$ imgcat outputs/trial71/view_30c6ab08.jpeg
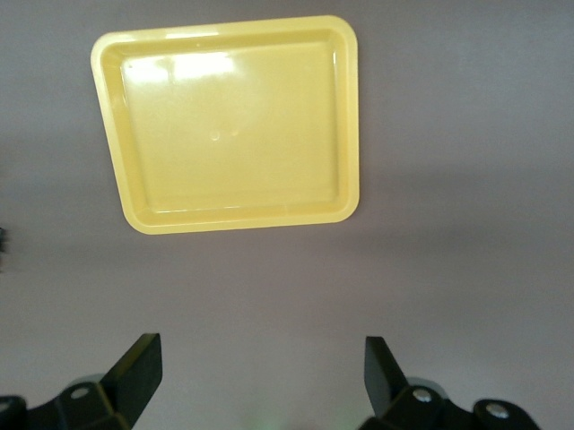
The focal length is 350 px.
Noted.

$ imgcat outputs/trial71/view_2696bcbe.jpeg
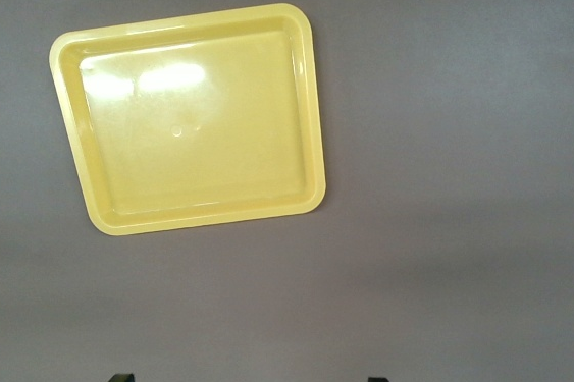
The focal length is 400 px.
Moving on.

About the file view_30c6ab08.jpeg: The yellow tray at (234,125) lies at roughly 483 mm from the camera.
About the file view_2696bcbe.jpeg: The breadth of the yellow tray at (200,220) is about 337 mm.
